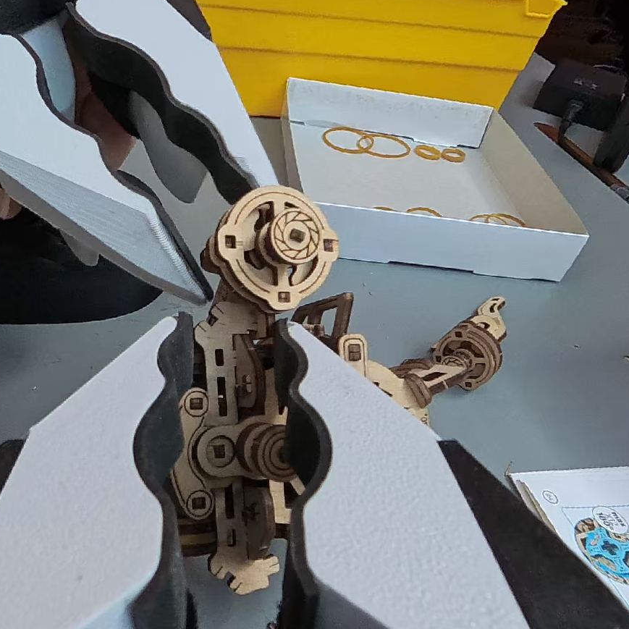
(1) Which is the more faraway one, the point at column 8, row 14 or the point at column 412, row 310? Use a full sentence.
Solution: Given the point at column 8, row 14 and the point at column 412, row 310, the farther one from the lens is the point at column 412, row 310.
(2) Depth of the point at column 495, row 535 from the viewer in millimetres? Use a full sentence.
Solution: The range from the camera to the point at column 495, row 535 is 79 mm.
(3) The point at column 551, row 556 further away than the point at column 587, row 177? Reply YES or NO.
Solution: NO
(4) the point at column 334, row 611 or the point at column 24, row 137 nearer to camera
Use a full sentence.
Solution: The nearer to the camera, of the point at column 334, row 611 and the point at column 24, row 137, is the point at column 334, row 611.
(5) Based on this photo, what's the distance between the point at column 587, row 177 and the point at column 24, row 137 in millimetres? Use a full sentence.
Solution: The straight-line distance between the point at column 587, row 177 and the point at column 24, row 137 is 482 mm.
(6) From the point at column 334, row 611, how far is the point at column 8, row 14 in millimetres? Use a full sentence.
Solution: The vector from the point at column 334, row 611 to the point at column 8, row 14 has a length of 193 mm.
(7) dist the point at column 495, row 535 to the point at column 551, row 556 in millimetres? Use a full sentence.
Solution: The point at column 551, row 556 lies at a distance from the point at column 495, row 535 of about 7 mm.
